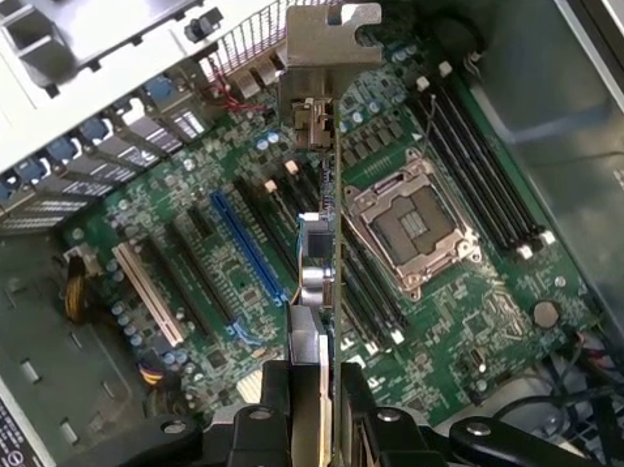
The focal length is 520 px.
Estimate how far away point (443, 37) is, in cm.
38.0
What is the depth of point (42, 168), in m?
0.274
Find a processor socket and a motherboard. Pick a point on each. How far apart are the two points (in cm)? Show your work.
Processor socket: at (407, 217), depth ≈ 39.2 cm
Motherboard: at (462, 286), depth ≈ 39.4 cm
Offset across the image ≈ 6.8 cm
Depth offset = 39.4 − 39.2 = 0.2 cm
Distance = √(offset across the image² + depth offset²) = √(6.8² + 0.2²) = 6.8 cm
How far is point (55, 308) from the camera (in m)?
0.335
